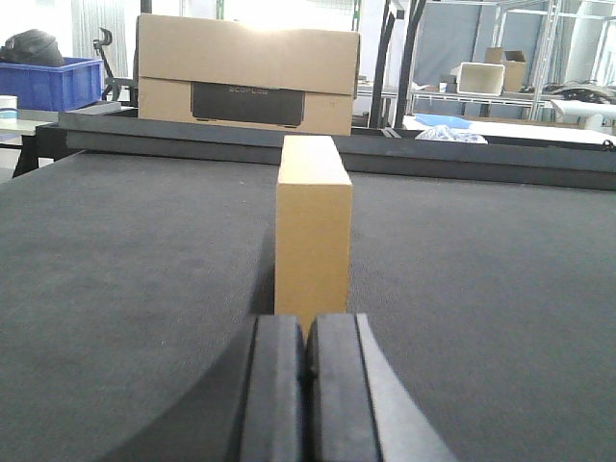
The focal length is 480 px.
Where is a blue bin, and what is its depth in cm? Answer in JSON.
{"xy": [48, 81], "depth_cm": 160.9}
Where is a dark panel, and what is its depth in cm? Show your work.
Location: (247, 106)
Edges: (191, 100), (303, 108)
Size in pixels = √((303 − 191)² + (108 − 100)²) = 112 px
True size ≈ 23.9 cm
Depth = focal length × true size ÷ size in pixels = 480 × 23.9 ÷ 112 = 102.4 cm
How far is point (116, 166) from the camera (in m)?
0.973
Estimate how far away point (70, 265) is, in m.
0.524
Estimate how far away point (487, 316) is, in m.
0.484
